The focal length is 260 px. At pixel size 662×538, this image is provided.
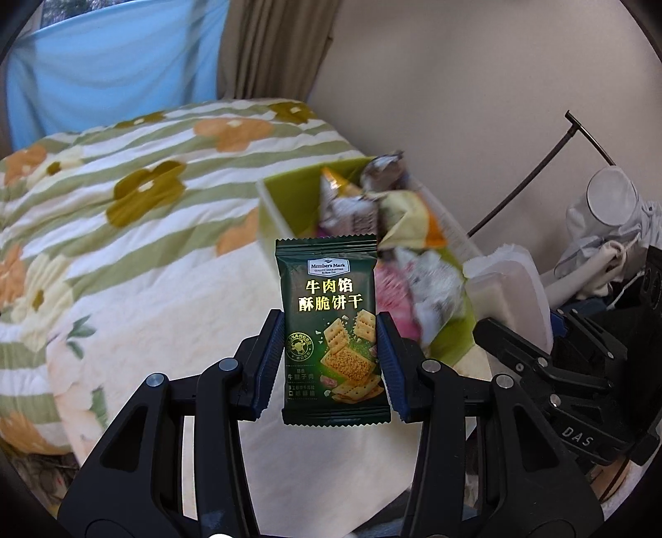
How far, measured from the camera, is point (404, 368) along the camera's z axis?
0.080 m

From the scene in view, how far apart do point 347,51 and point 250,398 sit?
139.4 cm

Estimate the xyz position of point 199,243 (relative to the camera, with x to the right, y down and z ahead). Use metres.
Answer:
(-0.322, -0.030, 0.569)

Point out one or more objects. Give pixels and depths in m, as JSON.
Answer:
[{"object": "dark green cracker packet", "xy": [331, 315], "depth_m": 0.111}, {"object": "bed", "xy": [137, 232], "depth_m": 0.517}, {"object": "green box", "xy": [286, 199], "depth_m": 0.356}]

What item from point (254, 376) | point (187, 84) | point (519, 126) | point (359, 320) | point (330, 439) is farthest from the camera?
point (187, 84)

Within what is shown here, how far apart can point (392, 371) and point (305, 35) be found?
1.499 m

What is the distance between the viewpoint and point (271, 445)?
0.785ft

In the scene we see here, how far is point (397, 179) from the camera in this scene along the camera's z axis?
14.64 inches

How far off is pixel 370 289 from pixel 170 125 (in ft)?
3.392

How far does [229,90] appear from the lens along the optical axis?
974 millimetres

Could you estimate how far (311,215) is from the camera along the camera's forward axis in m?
0.410

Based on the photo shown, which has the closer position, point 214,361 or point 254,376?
point 254,376

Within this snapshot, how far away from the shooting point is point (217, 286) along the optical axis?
347 millimetres

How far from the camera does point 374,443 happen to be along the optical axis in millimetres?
270

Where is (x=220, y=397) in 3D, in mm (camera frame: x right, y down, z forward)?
(-32, 42, 62)

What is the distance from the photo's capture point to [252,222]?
2.179ft

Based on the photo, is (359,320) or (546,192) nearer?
(359,320)

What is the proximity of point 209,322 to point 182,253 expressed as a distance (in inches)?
12.23
